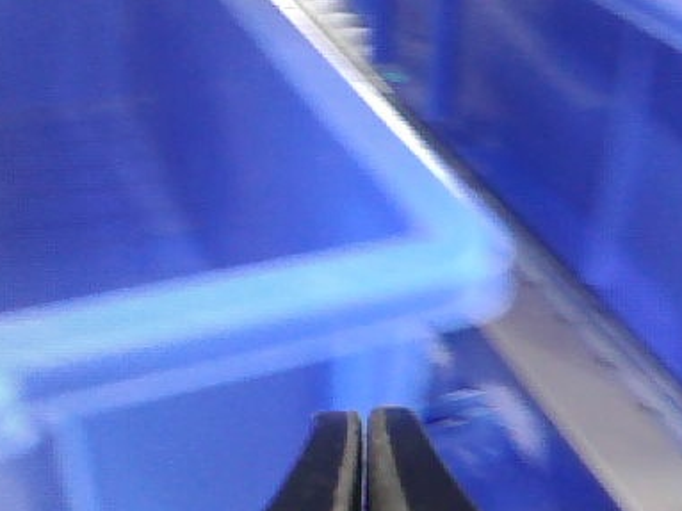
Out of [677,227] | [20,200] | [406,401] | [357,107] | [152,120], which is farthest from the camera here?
[152,120]

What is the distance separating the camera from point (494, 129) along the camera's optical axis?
54.3cm

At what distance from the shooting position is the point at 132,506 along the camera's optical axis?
0.215 meters

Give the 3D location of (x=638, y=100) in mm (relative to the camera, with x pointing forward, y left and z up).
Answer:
(402, -135, 71)

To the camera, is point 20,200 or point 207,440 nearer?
point 207,440

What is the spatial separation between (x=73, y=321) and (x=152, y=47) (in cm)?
38.8

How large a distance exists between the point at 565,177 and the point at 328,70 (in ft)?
0.721

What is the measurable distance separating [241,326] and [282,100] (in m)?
0.144

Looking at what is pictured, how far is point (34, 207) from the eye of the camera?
524mm

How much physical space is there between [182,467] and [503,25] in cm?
36.5

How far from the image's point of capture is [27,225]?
50.9 cm

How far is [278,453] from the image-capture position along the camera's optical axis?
0.739 feet

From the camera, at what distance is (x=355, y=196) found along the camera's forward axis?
10.25 inches

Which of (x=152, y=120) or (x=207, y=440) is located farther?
(x=152, y=120)

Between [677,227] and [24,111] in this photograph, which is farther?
[24,111]

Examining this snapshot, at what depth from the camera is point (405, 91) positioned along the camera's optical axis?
660 mm

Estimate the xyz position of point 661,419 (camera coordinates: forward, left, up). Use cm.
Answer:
(40.0, -14.5, -7.4)

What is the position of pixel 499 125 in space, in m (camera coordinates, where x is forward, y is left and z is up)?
(0.535, -0.096, 0.079)

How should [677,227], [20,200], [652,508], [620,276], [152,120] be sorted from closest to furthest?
[652,508]
[677,227]
[620,276]
[20,200]
[152,120]

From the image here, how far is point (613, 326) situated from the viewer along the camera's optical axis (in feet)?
1.492

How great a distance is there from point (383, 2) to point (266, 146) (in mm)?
349

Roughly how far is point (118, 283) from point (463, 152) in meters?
0.246

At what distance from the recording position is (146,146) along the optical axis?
586 millimetres
